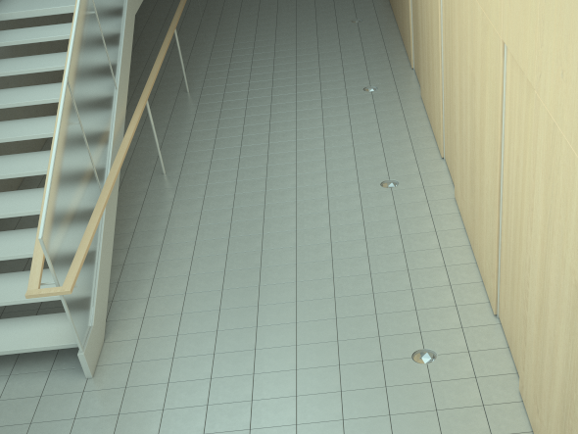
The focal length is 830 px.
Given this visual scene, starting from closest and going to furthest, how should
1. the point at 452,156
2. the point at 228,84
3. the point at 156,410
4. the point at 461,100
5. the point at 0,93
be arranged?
the point at 156,410, the point at 461,100, the point at 452,156, the point at 0,93, the point at 228,84

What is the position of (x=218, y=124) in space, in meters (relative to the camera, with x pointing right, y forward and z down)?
(-0.84, 11.00, -1.06)

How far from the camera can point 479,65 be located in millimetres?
6466

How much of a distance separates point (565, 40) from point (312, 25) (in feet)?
35.0

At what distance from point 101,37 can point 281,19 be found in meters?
6.87

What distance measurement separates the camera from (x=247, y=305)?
23.3 feet

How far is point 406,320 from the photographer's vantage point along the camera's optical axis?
21.5 ft

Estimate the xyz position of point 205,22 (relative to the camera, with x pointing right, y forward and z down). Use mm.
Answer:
(-1362, 15444, -3106)

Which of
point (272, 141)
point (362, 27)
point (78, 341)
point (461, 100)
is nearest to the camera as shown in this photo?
point (78, 341)

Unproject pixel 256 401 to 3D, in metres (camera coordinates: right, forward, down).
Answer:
(-0.25, 5.88, 1.29)

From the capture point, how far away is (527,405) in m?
5.31

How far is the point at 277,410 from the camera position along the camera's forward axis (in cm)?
575

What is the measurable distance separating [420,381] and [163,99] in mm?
7296

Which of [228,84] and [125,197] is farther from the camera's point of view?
[228,84]

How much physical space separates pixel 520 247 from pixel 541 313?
2.44 ft

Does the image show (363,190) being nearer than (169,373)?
No

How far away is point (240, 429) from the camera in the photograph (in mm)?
5619

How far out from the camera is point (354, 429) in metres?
5.45

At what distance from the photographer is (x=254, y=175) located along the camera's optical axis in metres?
9.48

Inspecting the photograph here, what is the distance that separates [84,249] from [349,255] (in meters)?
2.37

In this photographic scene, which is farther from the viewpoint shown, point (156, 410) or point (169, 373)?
point (169, 373)

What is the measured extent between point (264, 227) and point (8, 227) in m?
2.74

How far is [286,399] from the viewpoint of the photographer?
5855 millimetres
